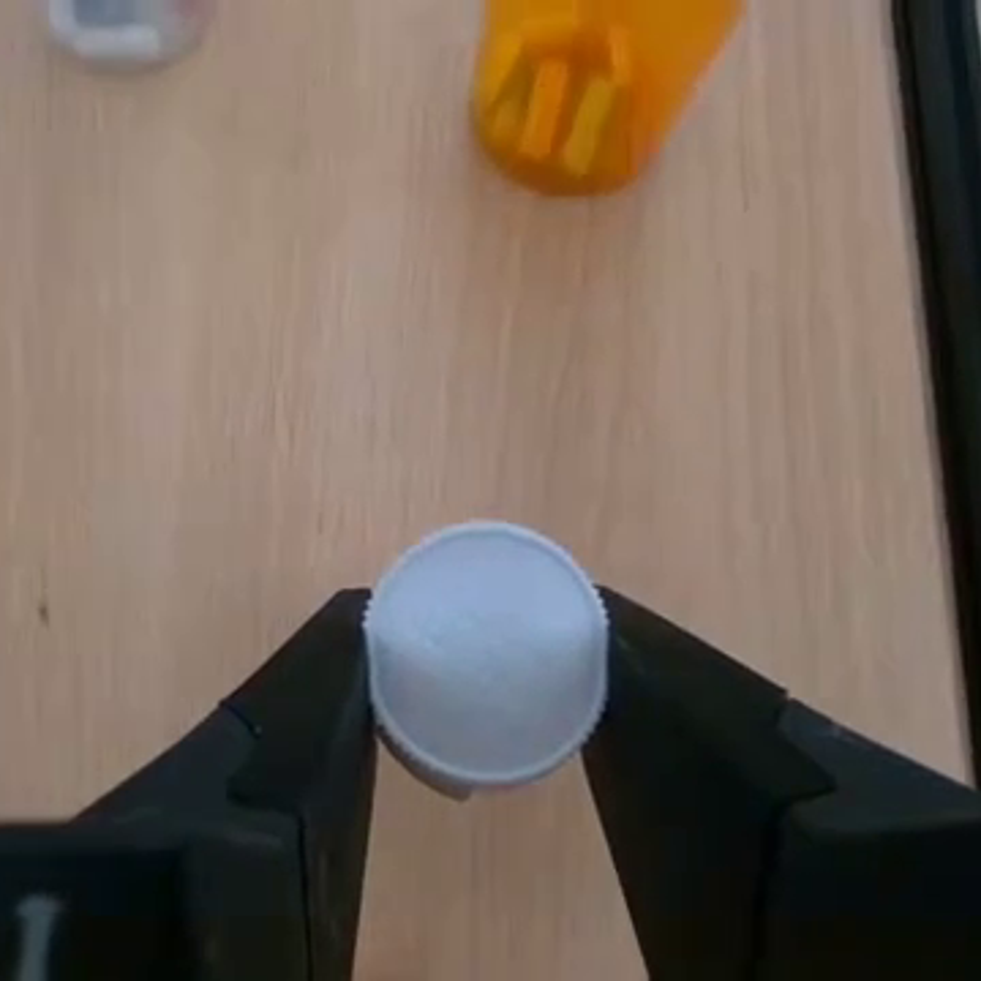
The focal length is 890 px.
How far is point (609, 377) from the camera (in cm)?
15.2
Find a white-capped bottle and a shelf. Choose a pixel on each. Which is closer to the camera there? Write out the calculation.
White-capped bottle: pixel (483, 649), depth ≈ 9.0 cm
Shelf: pixel (208, 325), depth ≈ 15.2 cm
Depths: 9.0 < 15.2
Closer to the camera: white-capped bottle
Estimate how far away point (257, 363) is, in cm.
15.0
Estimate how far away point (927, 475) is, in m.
0.15
